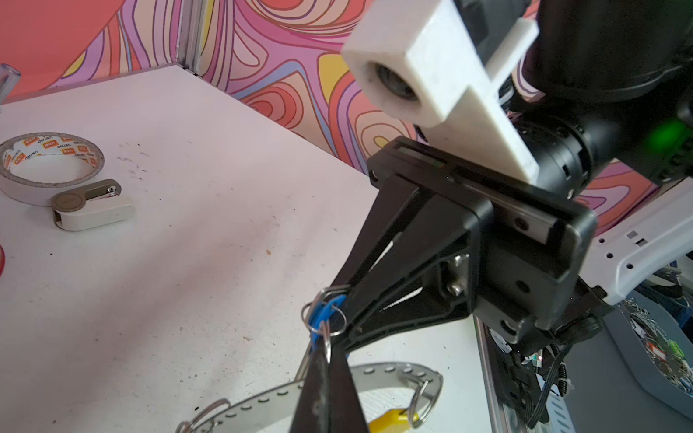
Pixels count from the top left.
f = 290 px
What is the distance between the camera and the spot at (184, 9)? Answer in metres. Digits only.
0.591

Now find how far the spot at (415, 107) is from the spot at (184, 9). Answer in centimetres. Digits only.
73.1

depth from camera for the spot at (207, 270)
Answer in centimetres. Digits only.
32.4

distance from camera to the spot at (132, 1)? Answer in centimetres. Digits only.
47.8

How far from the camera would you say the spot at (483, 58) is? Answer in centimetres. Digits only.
8.7

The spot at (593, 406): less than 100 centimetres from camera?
Yes

